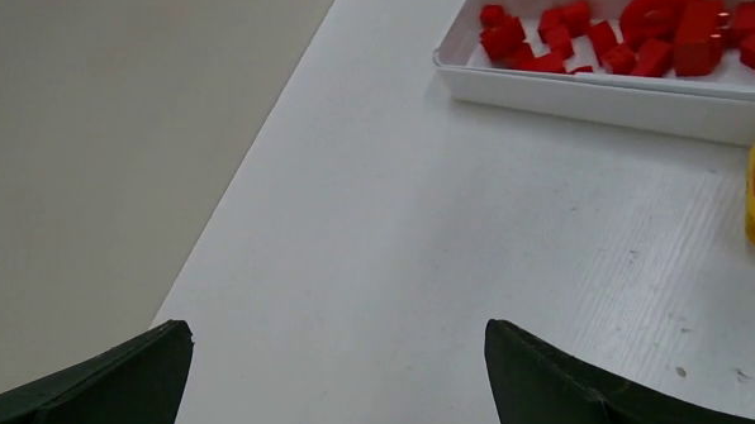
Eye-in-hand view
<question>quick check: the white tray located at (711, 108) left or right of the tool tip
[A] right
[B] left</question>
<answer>[A] right</answer>
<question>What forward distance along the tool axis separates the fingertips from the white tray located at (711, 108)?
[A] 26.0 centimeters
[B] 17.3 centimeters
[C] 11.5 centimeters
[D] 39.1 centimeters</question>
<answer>[B] 17.3 centimeters</answer>
